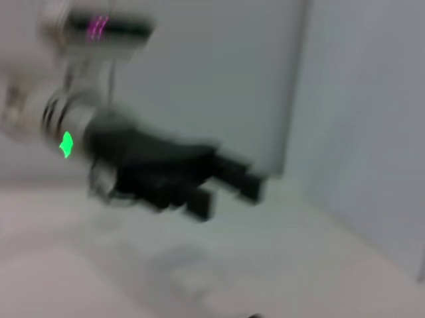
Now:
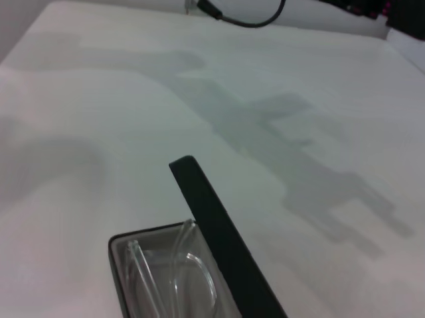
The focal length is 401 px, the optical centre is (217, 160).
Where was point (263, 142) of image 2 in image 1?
[205, 284]
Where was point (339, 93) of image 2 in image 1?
[263, 221]
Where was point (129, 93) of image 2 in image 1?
[73, 257]
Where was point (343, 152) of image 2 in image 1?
[277, 280]
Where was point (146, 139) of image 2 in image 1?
[95, 303]
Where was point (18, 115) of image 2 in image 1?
out of view
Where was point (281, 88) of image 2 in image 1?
[213, 225]
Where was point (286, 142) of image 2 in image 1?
[226, 279]
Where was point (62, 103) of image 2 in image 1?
[7, 281]
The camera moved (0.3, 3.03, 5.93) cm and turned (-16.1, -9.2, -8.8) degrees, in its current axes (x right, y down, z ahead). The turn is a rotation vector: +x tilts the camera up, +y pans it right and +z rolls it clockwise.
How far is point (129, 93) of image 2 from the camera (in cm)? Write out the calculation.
In image 1: (73, 257)
Lens distortion: small
With the camera's turn undone = (73, 257) rotated by (16.1, 9.2, 8.8) degrees = (141, 124)
Disparity in y = 124 - 93 = 31 px
Pixels from centre = 124 - 160 = -36 px
Depth = (focal length × move down - pixels from centre × move ahead) / disparity = (401 × 3.03 - (-36) × 5.93) / 31 = (1215.03 - (-213.48)) / 31 = 1428.51 / 31 = 46.1 cm
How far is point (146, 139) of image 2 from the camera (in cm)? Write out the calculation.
In image 1: (95, 303)
Lens distortion: small
With the camera's turn undone = (95, 303) rotated by (16.1, 9.2, 8.8) degrees = (157, 169)
Disparity in y = 169 - 139 = 30 px
Pixels from centre = 169 - 160 = 9 px
Depth = (focal length × move down - pixels from centre × move ahead) / disparity = (401 × 3.03 - 9 × 5.93) / 30 = (1215.03 - 53.37) / 30 = 1161.66 / 30 = 38.7 cm
